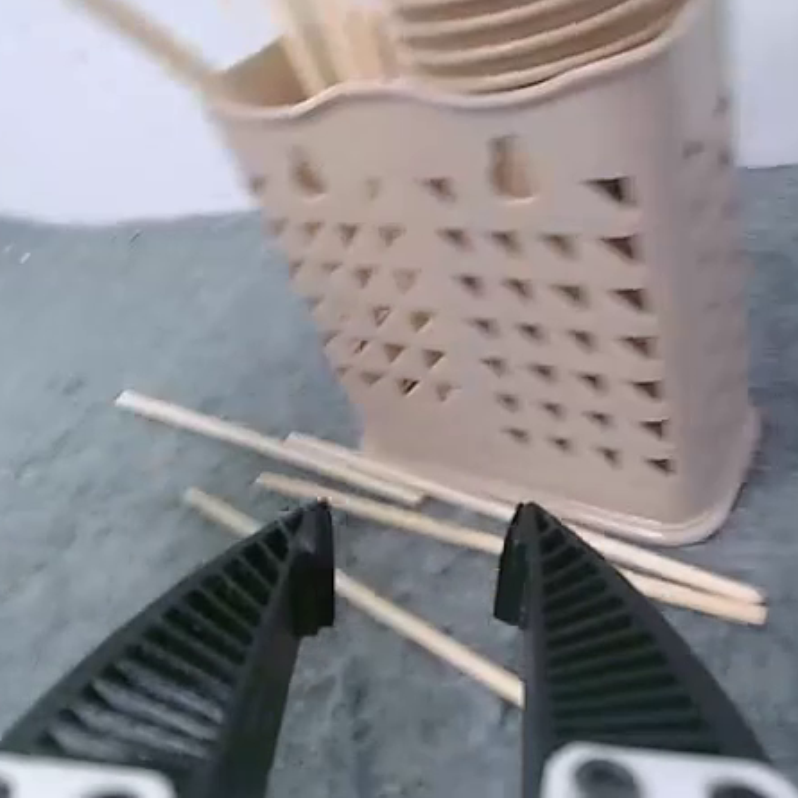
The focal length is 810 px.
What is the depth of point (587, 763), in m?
0.074
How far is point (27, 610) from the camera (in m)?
0.322
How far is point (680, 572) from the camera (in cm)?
23.4
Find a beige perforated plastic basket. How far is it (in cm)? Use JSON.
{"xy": [520, 264], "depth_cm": 21.6}
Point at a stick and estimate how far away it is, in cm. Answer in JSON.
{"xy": [142, 404], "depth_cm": 39.9}
